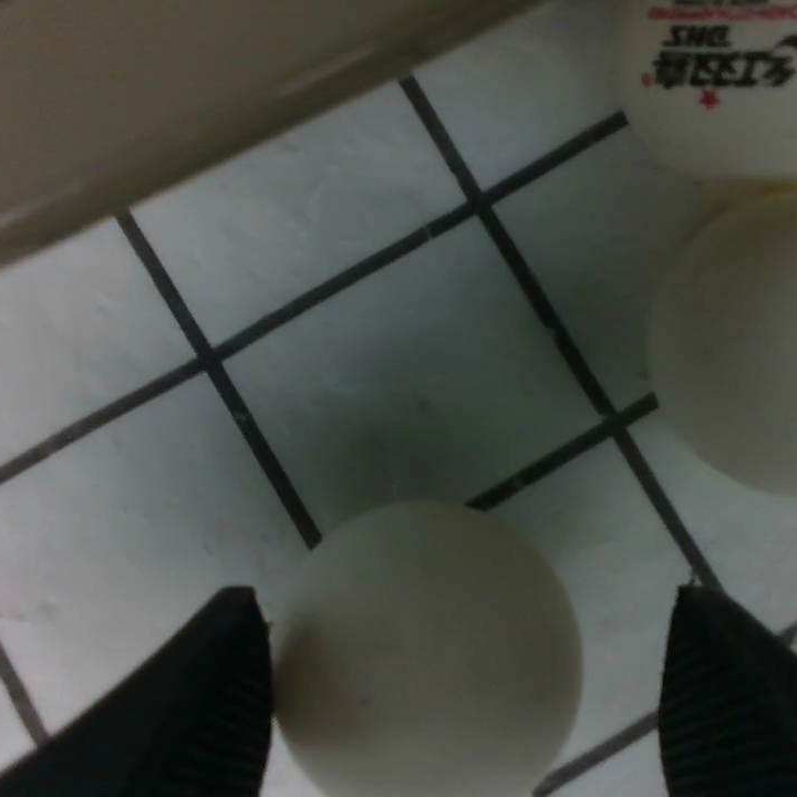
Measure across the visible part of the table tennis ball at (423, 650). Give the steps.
Real size ~ 3.6 cm
Edges: (275, 650), (580, 650)
Apparent size = 580 - 275 = 305 px
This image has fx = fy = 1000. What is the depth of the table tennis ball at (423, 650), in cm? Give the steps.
Depth = focal length * real size / apparent size = 1000 * 3.6 / 305 = 11.8 cm
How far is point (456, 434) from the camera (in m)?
0.15
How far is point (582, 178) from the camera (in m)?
0.15
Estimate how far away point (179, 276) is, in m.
0.15
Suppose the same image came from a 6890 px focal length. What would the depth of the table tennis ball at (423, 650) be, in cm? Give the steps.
Depth = focal length * real size / apparent size = 6890 * 3.6 / 305 = 81.3 cm
